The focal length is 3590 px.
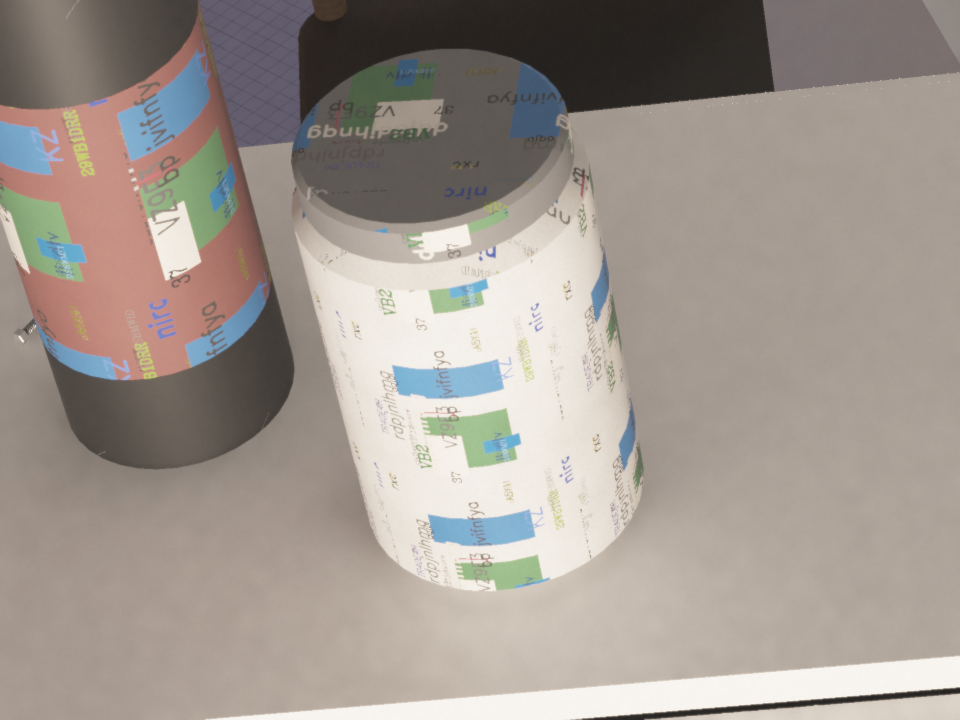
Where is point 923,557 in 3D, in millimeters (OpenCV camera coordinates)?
(131, 59, 1063)

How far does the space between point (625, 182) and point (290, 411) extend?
14.4 cm

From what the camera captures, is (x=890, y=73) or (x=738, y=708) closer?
(x=738, y=708)

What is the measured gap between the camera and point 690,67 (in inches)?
115.27

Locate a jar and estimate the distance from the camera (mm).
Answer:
[468, 317], 996 mm

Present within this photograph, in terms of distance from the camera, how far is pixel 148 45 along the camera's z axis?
3.402ft

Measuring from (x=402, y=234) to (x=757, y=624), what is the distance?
16.9 centimetres

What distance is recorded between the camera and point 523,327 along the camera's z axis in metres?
1.005

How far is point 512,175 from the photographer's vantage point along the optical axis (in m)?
0.987

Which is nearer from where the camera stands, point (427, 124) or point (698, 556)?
point (427, 124)

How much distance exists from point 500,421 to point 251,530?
0.124 metres

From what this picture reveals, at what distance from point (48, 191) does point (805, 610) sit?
25.6cm

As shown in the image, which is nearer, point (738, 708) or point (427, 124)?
point (427, 124)

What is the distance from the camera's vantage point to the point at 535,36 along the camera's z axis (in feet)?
9.806

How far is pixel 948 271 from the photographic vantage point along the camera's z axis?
1.150 m

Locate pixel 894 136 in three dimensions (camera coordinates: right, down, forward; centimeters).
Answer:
(13.9, -7.5, 120.1)

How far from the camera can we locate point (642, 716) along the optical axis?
1245mm

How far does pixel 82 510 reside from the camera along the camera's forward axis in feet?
3.717
